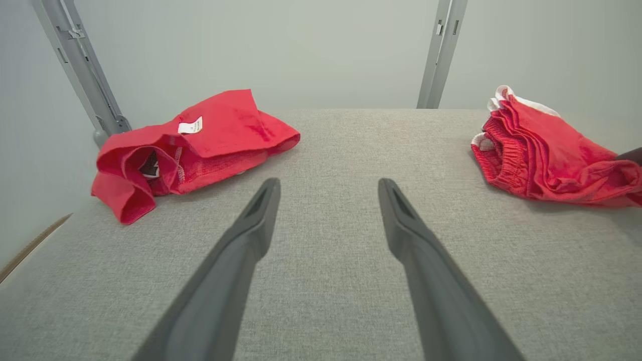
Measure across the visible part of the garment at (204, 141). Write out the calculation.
Actual size ≈ 21.5 cm
Endpoints: (92, 193), (265, 113)
Apparent size = √((265 - 92)² + (193 - 113)²) = 191 px
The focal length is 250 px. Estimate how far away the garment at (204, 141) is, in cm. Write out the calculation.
Depth = focal length × actual size / apparent size = 250 × 21.5 / 191 = 28.1 cm
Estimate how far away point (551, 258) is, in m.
0.20
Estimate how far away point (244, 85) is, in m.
0.74
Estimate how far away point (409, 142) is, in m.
0.35
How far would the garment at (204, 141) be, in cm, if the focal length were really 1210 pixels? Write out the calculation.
Depth = focal length × actual size / apparent size = 1210 × 21.5 / 191 = 136.2 cm
